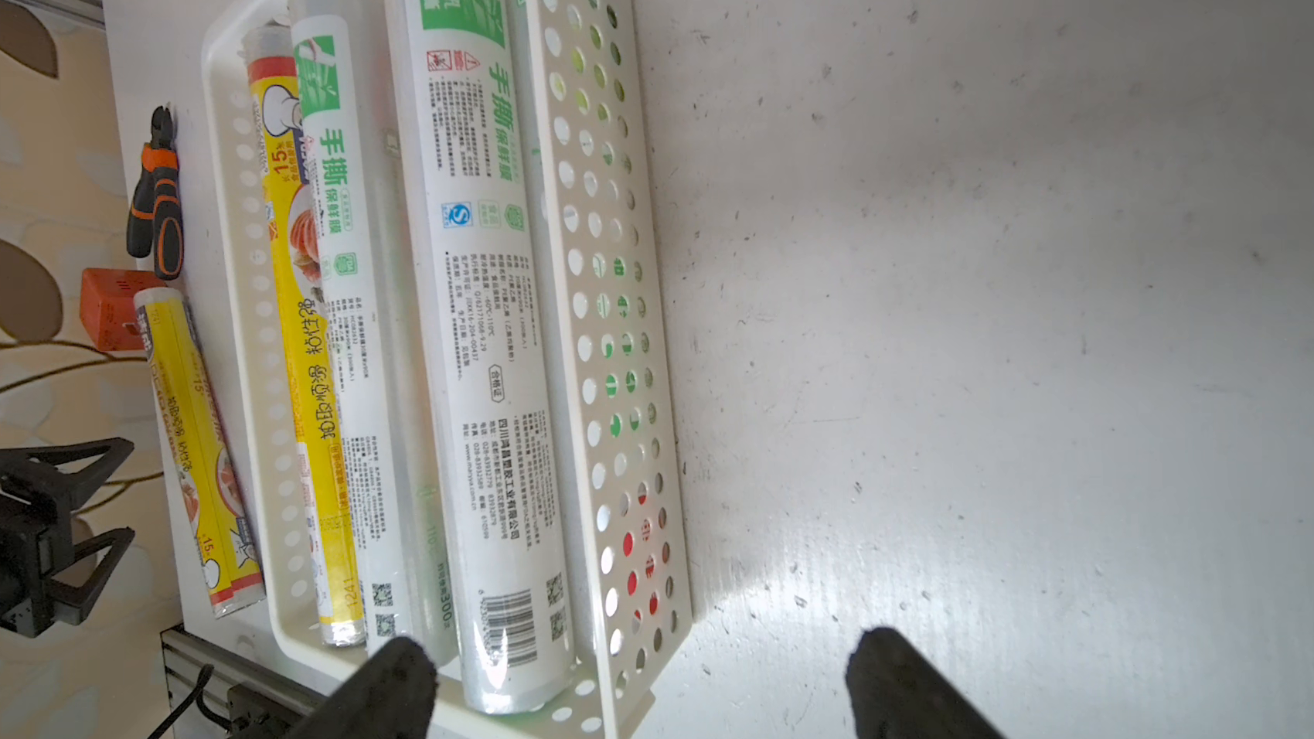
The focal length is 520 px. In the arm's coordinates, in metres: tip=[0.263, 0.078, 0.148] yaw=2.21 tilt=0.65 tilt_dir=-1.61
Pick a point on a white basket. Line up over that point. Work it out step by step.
White basket: pixel (570, 737)
Going straight down, the gripper lands at: (800, 482)
Gap right in the picture ≈ -0.066 m
Gap up in the picture ≈ -0.084 m
Picture right, in the arm's axes = (cos(yaw), sin(yaw)) = (cos(2.21), sin(2.21)) = (-0.597, 0.803)
Picture up, in the arm's axes = (-sin(yaw), cos(yaw)) = (-0.803, -0.597)
Move = gap right · picture right + gap up · picture up = -0.066 · (-0.597, 0.803) + (-0.084) · (-0.803, -0.597) = (0.107, -0.003) m
Goal = tip + move = (0.263, 0.078) + (0.107, -0.003) = (0.370, 0.075) m
Length of the move = √(0.107² + (-0.003)²) = 0.107 m
Lined up to begin with (within 0.02 m)? 0.107 ≥ 0.02, so no
